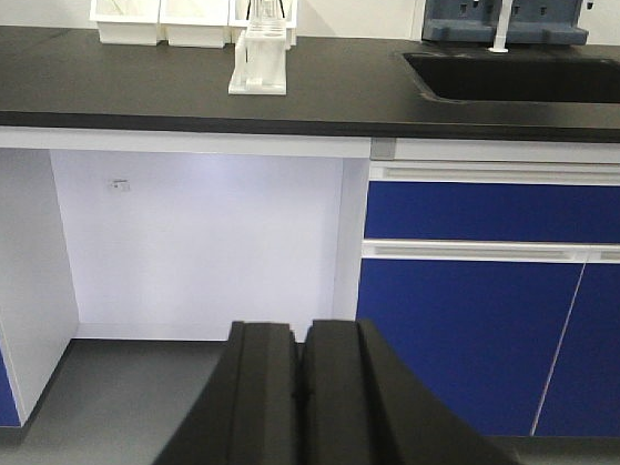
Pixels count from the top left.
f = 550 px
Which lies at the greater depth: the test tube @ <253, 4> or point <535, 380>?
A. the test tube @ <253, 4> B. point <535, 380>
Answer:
A
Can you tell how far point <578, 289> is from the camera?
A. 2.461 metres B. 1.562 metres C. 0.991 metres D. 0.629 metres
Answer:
C
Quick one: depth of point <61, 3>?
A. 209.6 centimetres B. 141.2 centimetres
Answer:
B
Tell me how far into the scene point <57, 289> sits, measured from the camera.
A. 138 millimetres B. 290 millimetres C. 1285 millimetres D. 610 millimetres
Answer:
C
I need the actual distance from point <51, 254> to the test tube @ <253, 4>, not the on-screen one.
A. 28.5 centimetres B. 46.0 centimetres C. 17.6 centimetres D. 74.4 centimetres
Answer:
D
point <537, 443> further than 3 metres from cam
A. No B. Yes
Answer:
A
